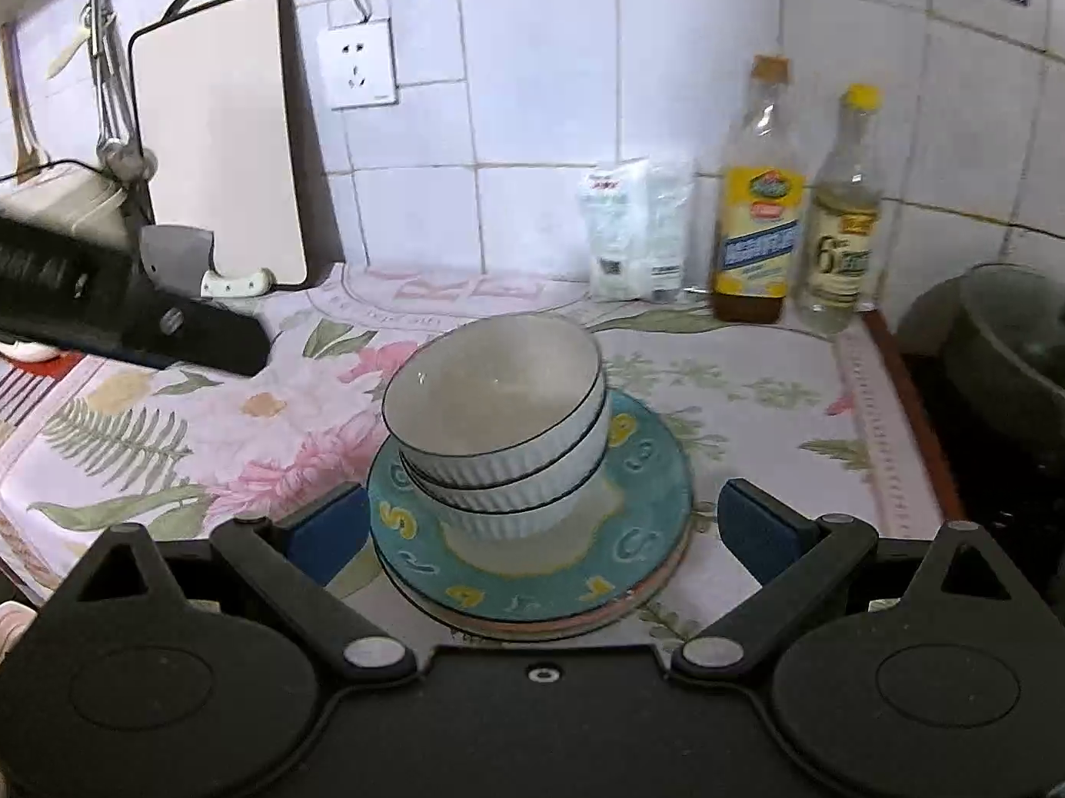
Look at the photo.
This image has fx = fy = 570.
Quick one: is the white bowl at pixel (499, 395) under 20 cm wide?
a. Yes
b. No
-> a
